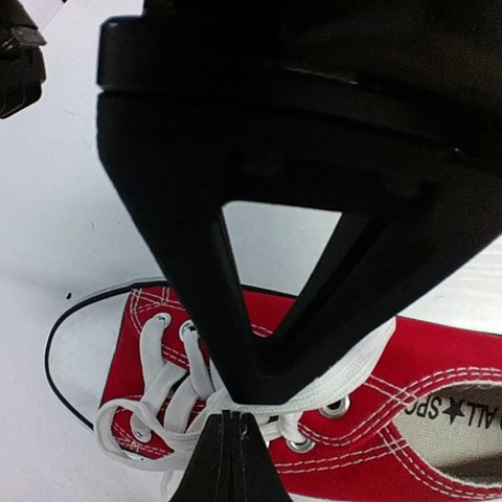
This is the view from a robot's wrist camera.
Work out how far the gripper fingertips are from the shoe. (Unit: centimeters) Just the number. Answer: 9.4
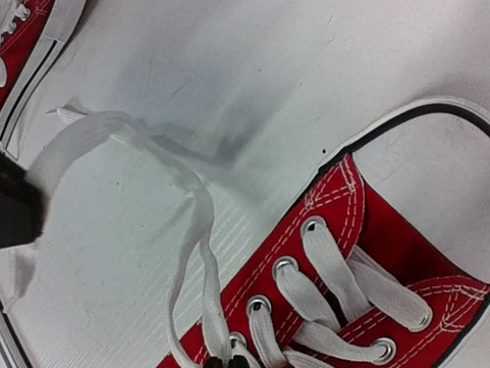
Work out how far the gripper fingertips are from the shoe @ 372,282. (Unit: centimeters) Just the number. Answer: 5.0
